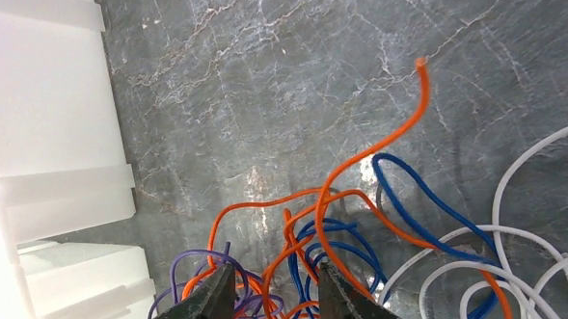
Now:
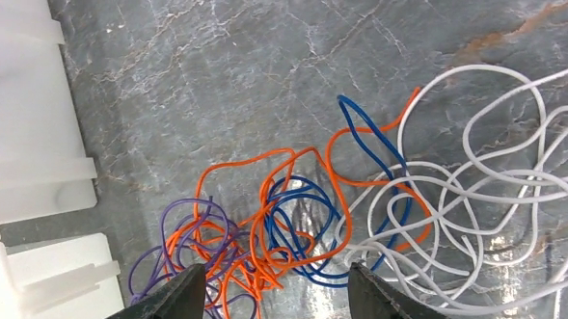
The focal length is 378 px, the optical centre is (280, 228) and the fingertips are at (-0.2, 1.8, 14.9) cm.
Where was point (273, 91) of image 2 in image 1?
[328, 117]
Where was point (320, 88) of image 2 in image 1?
[392, 120]
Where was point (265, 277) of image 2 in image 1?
out of view
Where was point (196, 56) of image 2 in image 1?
[237, 64]
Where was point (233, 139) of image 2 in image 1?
[276, 171]
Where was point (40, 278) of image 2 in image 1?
[63, 304]
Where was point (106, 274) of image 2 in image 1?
[140, 294]
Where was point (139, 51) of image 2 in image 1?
[175, 53]
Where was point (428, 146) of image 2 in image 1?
[544, 223]
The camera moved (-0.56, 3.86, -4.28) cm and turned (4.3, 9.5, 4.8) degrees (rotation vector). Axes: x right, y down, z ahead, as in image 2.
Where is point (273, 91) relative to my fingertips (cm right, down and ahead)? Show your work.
In image 1: (328, 117)
Lens distortion: small
Corrected for the turn = (328, 117) rotated by (-4.3, -9.5, -4.8) degrees = (257, 147)
Parallax in y = 147 - 91 = 56 px
Pixels from centre = 147 - 228 = -81 px
Depth = (focal length × move down - pixels from centre × move ahead) / parallax = (378 × 3.86 - (-81) × (-4.28)) / 56 = (1459.08 - 346.68) / 56 = 1112.4 / 56 = 19.9 cm
Right of the camera = (x - centre x) × depth / focal length = (273 - 280) × 19.9 / 378 = -0.4 cm
Down from the camera = (y - centre y) × depth / focal length = (91 - 228) × 19.9 / 378 = -7.2 cm
From the fingertips = (right, down, depth) - fingertips = (-0.4, -7.2, 19.9) - (-0.2, 1.8, 14.9) = (-0.2, -9.0, 5.0) cm
Would closing now pinch that exact spot? no
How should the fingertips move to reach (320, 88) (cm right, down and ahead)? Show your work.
In image 1: (392, 120)
Lens distortion: small
Corrected for the turn = (392, 120) rotated by (-4.3, -9.5, -4.8) degrees = (317, 147)
Parallax in y = 147 - 88 = 59 px
Pixels from centre = 147 - 228 = -81 px
Depth = (focal length × move down - pixels from centre × move ahead) / parallax = (378 × 3.86 - (-81) × (-4.28)) / 59 = (1459.08 - 346.68) / 59 = 1112.4 / 59 = 18.9 cm
Right of the camera = (x - centre x) × depth / focal length = (320 - 280) × 18.9 / 378 = 2.0 cm
Down from the camera = (y - centre y) × depth / focal length = (88 - 228) × 18.9 / 378 = -7.0 cm
From the fingertips = (right, down, depth) - fingertips = (2.0, -7.0, 18.9) - (-0.2, 1.8, 14.9) = (2.2, -8.8, 4.0) cm
Would closing now pinch that exact spot? no
